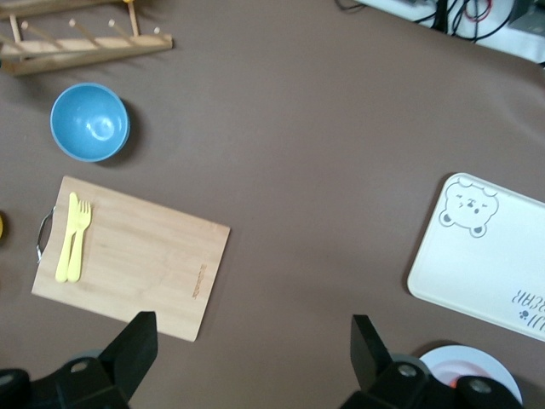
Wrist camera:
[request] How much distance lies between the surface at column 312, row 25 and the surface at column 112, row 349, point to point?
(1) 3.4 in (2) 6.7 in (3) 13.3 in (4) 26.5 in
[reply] 4
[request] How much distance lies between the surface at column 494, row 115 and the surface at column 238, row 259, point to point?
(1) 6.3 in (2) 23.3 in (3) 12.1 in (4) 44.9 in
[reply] 2
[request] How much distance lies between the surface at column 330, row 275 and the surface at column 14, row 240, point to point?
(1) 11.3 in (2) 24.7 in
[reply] 2
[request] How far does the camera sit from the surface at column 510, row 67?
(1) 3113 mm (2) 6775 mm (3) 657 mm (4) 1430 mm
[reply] 3
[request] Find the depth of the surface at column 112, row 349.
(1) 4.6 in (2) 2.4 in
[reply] 1
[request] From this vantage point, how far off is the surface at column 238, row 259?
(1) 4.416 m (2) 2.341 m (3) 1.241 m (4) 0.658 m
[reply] 4
